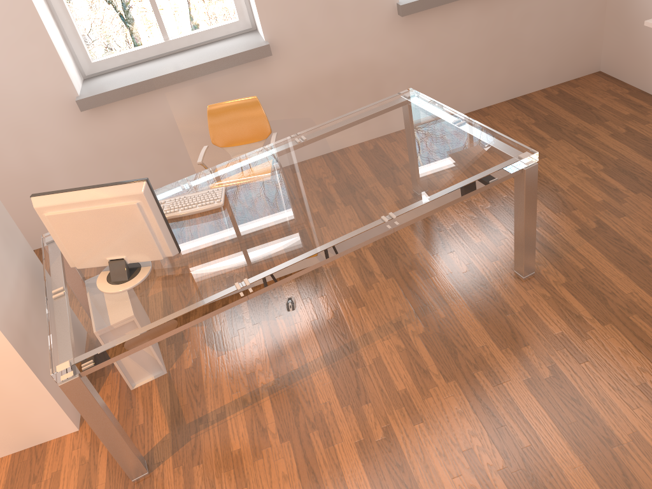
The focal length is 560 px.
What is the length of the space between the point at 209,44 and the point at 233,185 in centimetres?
171

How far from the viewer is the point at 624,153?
3738mm

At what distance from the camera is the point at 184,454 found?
8.44 ft

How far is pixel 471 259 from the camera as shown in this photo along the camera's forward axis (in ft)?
10.6

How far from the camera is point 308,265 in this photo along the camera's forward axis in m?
2.33

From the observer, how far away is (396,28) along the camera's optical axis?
4087 mm

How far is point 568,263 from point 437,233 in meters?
0.77

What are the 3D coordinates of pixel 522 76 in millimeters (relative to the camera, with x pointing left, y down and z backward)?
(-1592, -1365, -4577)

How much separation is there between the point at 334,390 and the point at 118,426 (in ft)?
3.18

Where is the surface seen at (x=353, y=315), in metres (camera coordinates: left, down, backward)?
(-0.15, 0.38, -3.06)

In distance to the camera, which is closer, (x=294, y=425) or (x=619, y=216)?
(x=294, y=425)

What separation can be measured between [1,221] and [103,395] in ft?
3.34

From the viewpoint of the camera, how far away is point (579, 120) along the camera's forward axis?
13.7 feet

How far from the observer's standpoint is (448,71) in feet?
14.4

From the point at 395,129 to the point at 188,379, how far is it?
171 centimetres

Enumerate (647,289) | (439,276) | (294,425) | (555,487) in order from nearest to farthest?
(555,487) < (294,425) < (647,289) < (439,276)

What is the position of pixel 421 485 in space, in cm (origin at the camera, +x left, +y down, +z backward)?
(-38, 96, -224)

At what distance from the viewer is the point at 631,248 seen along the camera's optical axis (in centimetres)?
303

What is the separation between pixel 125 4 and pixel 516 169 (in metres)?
4.44

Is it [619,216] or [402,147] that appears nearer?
[402,147]

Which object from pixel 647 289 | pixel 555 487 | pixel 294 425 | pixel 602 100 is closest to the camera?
pixel 555 487

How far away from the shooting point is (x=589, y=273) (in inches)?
116

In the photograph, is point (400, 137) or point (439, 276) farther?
point (439, 276)
